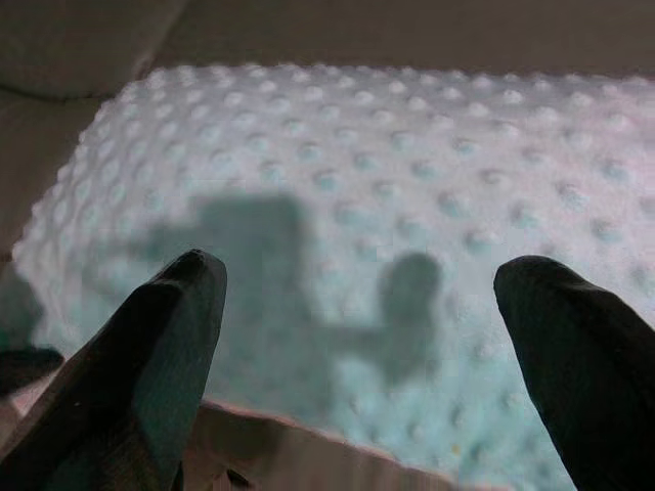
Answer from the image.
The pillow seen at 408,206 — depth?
16.2 cm
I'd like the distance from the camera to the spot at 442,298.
15.2 cm
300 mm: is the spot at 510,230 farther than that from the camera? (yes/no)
No
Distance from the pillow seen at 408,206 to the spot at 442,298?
3.7 cm
